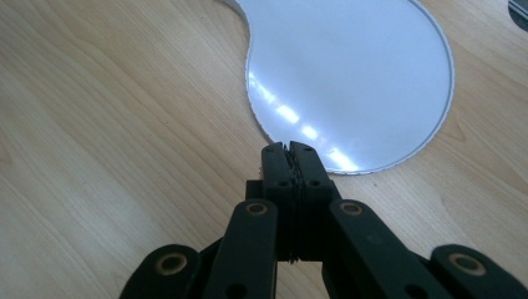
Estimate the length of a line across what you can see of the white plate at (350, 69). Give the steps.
Actual size ≈ 16.6 cm
Opposite edges: (248, 87), (452, 87)
Size in the image = 452 - 248 = 204 px
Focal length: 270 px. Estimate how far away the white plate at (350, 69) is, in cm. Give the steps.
Distance from the camera = focal length * actual size / size in the image = 270 * 16.6 / 204 = 22.0 cm
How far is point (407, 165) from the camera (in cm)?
22.3
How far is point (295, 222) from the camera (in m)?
0.08
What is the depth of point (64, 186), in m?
0.24
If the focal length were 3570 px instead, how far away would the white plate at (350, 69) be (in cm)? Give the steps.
Distance from the camera = focal length * actual size / size in the image = 3570 * 16.6 / 204 = 290.5 cm
